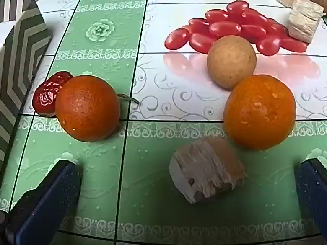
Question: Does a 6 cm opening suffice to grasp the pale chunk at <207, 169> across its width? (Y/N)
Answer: Y.

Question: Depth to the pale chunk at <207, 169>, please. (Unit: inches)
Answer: 3.6 in or so.

